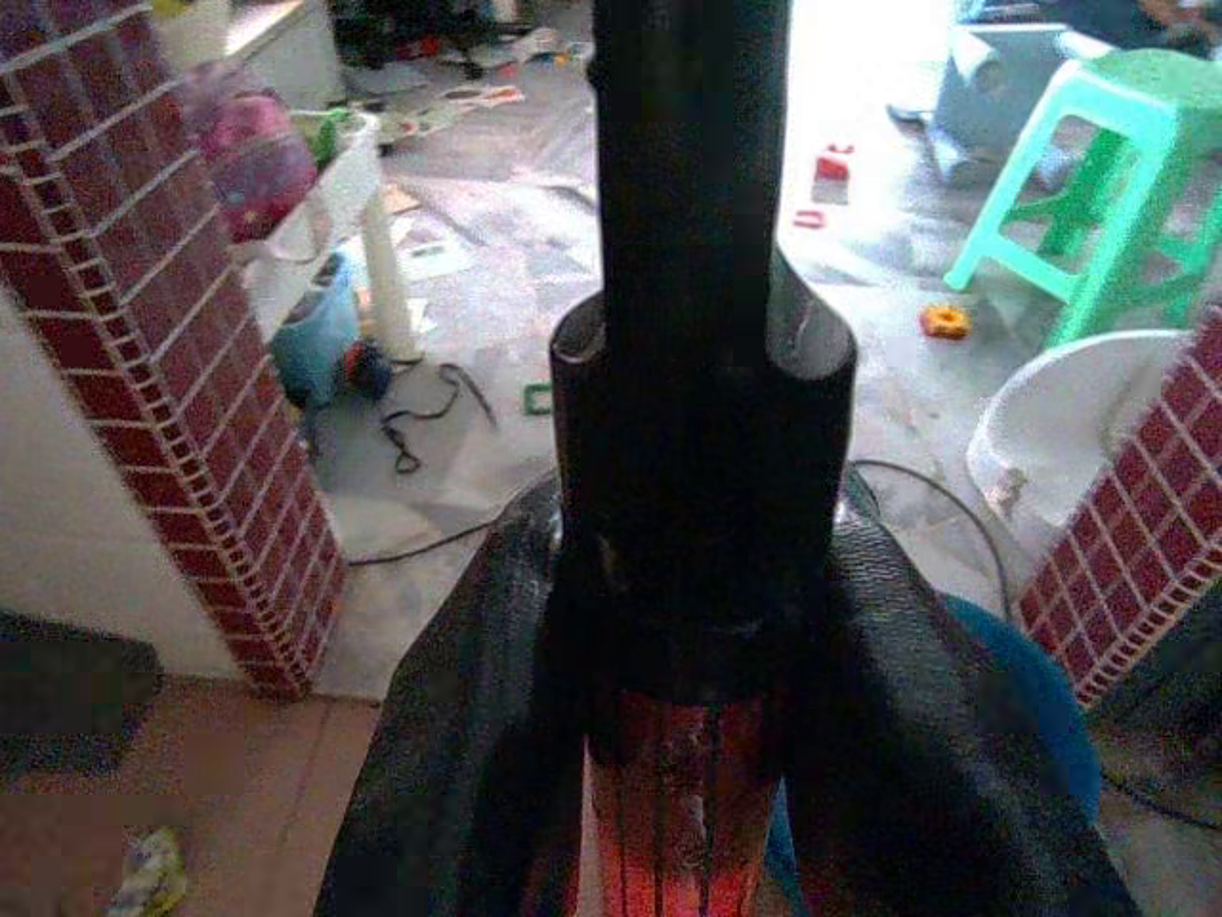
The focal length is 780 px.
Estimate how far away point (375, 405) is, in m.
1.10
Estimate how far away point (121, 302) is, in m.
0.48
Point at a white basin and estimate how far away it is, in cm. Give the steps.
Pixel: (1062, 415)
Opposite edges: (995, 511), (1118, 333)
Apparent size = sqrt((1118 - 995)^2 + (511 - 333)^2) = 216 px
Physical size ≈ 26.1 cm
Depth = focal length * physical size / apparent size = 780 * 26.1 / 216 = 94.2 cm
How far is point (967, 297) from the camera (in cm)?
128.1
